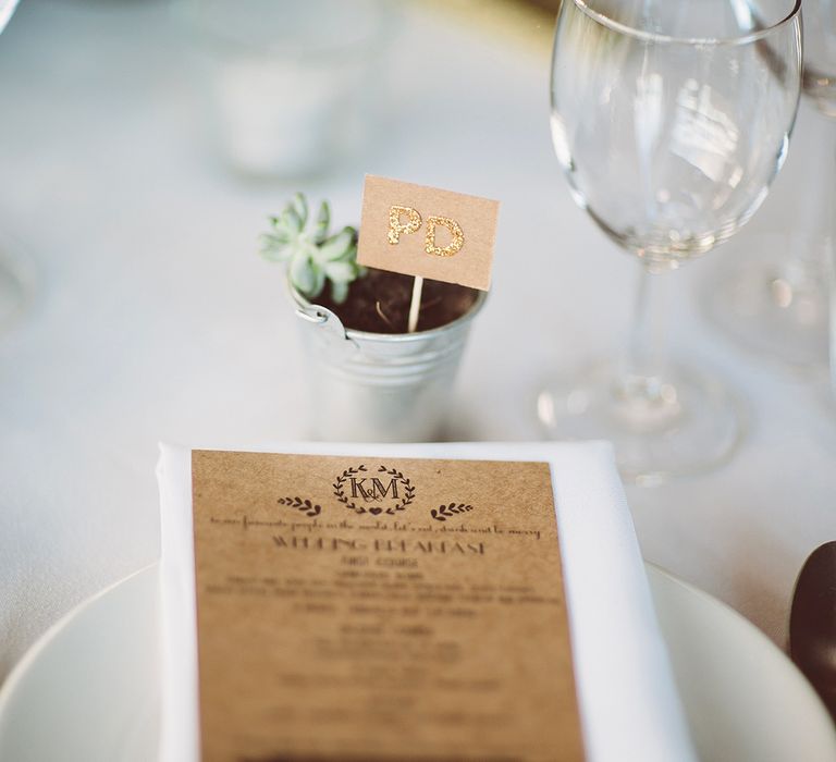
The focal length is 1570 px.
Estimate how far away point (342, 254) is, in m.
0.493
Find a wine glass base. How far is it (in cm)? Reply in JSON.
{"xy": [648, 420], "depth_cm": 56.5}
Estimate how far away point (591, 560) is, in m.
0.424
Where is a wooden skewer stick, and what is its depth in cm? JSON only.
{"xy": [415, 304], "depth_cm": 48.8}
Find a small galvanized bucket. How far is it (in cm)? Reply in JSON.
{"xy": [379, 376], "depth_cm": 49.6}
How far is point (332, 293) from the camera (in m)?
0.508
